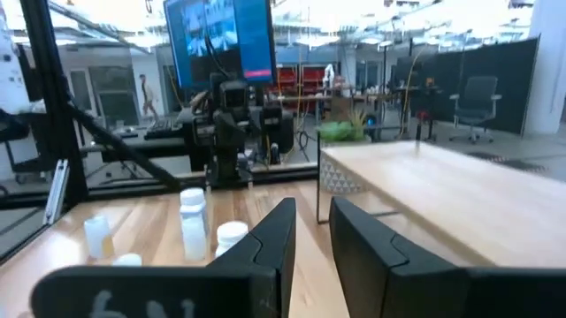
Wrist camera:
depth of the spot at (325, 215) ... 0.598 meters
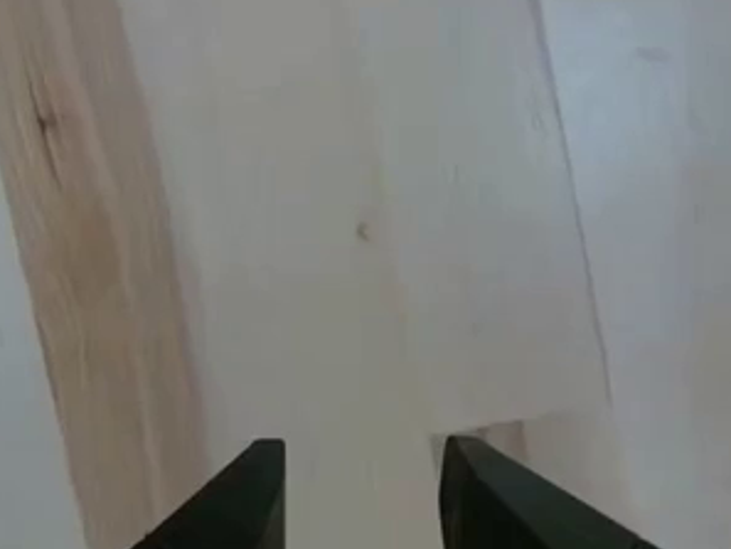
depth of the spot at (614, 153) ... 0.188 meters
